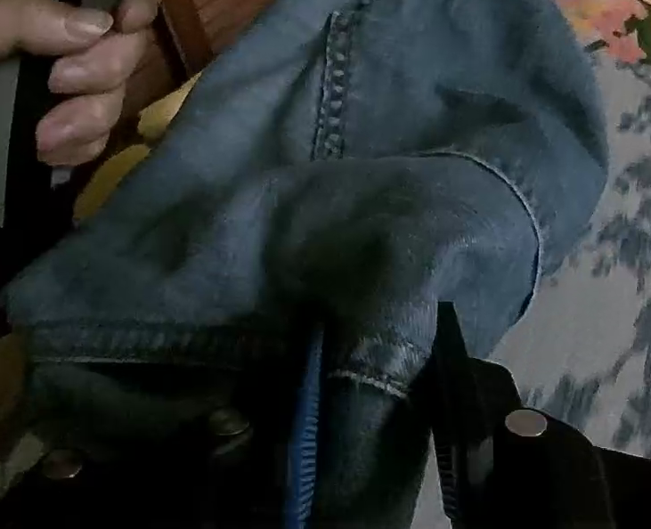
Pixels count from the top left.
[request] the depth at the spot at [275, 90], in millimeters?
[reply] 166
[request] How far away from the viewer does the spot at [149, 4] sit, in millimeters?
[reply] 175
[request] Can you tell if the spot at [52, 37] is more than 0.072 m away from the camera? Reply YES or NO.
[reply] YES
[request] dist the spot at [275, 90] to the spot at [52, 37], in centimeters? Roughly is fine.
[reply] 8
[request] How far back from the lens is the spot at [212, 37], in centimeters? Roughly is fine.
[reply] 68
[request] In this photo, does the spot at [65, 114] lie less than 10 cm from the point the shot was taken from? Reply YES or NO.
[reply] NO
